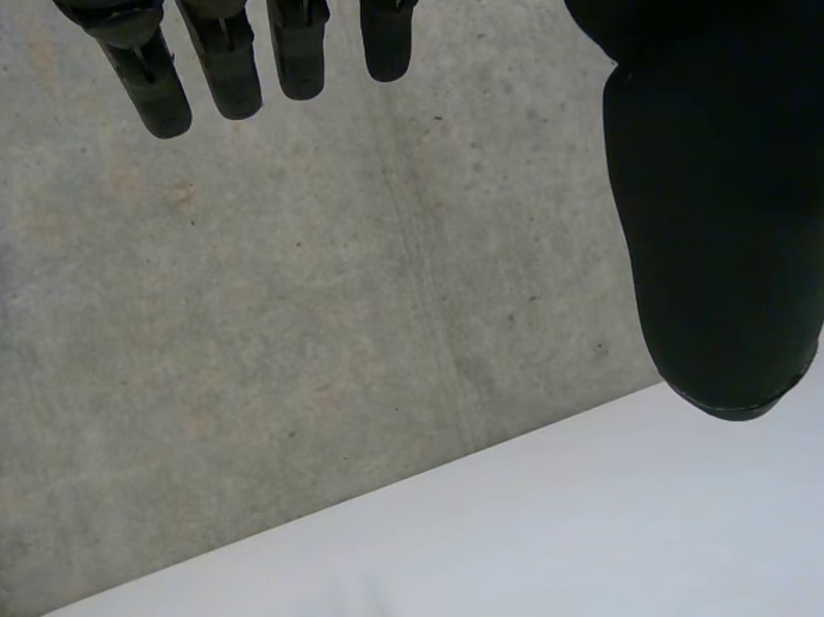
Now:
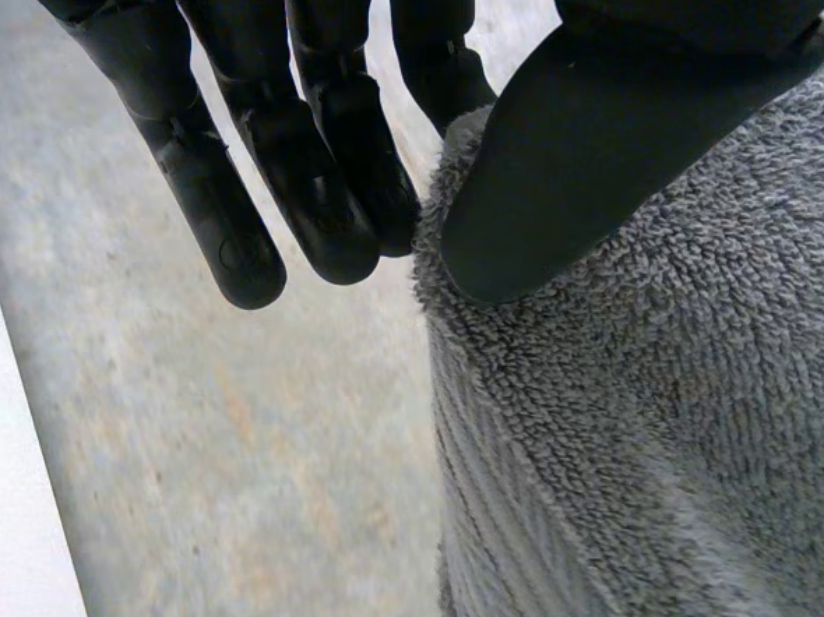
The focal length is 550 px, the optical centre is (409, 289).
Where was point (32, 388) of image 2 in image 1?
out of view
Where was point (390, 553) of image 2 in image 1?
[188, 228]
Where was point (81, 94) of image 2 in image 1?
out of view
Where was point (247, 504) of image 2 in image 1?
[45, 154]
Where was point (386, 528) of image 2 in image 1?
[188, 206]
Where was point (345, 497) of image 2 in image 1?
[151, 170]
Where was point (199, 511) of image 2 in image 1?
out of view
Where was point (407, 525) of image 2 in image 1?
[209, 207]
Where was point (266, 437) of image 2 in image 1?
[73, 93]
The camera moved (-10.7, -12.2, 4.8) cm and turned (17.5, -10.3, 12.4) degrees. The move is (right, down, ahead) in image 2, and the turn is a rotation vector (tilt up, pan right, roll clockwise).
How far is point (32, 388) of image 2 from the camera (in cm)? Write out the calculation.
In image 1: out of view, so can't triangulate
Estimated depth ≈ 67.3 cm
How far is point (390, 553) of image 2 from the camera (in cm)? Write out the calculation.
In image 1: (188, 228)
Lens distortion: small
With the camera's turn undone = (188, 228) rotated by (-17.5, 10.3, -12.4) degrees = (303, 433)
Parallax in y = 433 - 553 = -120 px
Pixels from centre = 433 - 289 = 144 px
Depth = (focal length · move down - pixels from centre · move ahead) / parallax = (550 · (-12.2) - 144 · 4.8) / (-120) = (-6710 - 691.2) / (-120) = -7401.2 / (-120) = 61.7 cm
